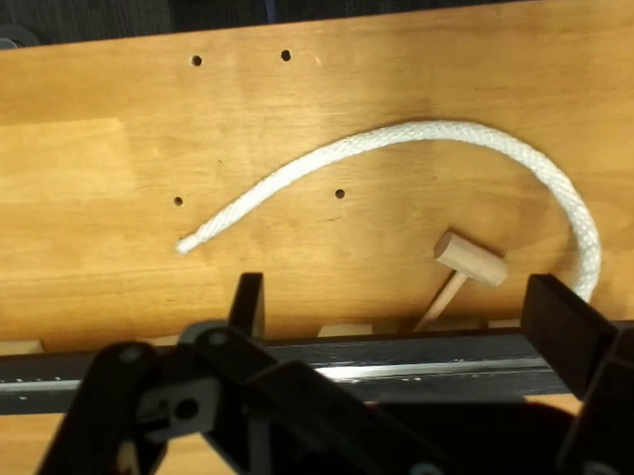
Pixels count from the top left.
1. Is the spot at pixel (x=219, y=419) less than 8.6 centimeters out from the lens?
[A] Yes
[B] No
[B] No
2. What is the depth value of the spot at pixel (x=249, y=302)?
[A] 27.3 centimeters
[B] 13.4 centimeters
[B] 13.4 centimeters
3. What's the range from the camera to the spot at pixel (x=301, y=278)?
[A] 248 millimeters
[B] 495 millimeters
[B] 495 millimeters
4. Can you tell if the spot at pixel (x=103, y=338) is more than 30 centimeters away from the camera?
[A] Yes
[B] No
[A] Yes
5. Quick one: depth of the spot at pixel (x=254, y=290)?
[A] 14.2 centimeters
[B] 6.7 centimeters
[A] 14.2 centimeters
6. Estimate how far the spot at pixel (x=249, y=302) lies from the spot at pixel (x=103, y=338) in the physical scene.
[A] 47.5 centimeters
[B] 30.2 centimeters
[A] 47.5 centimeters
